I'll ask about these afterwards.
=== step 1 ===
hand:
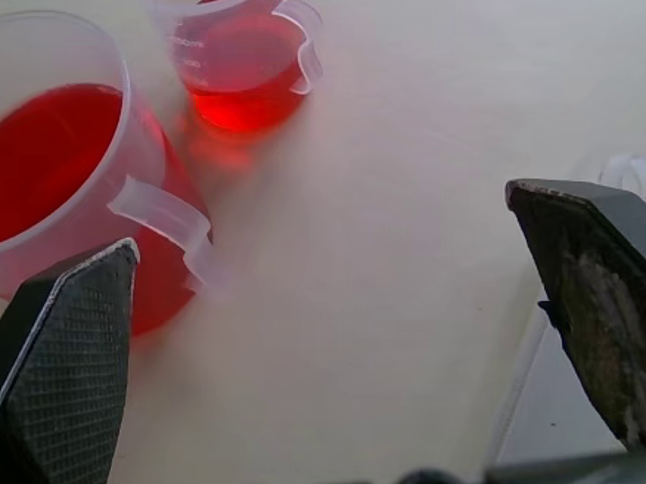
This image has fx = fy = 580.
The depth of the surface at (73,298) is 7.6 cm.
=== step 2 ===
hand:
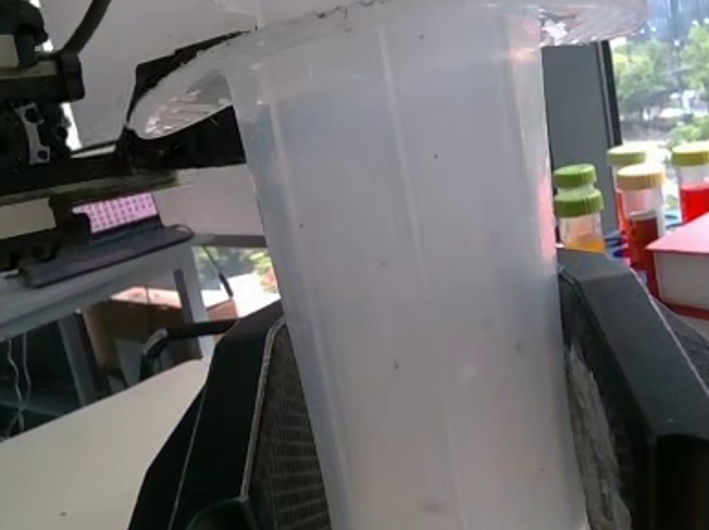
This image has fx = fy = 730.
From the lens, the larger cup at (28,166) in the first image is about 21.0 cm away.
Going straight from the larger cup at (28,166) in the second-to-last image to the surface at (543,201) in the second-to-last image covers 18.8 cm.
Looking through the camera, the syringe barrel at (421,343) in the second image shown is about 7.7 cm away.
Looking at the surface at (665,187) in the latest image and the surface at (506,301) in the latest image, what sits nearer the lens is the surface at (506,301) in the latest image.
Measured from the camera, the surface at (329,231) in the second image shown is 7.6 cm away.
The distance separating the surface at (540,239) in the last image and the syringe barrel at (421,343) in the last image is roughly 1.8 cm.
